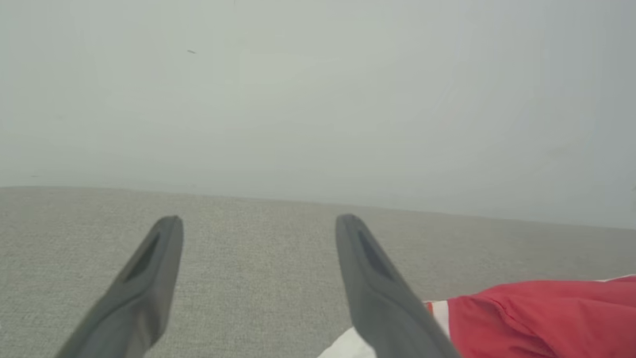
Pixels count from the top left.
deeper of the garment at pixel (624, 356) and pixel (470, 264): Pixel (470, 264)
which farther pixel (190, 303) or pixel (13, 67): Pixel (13, 67)
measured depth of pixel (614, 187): 79.4 cm
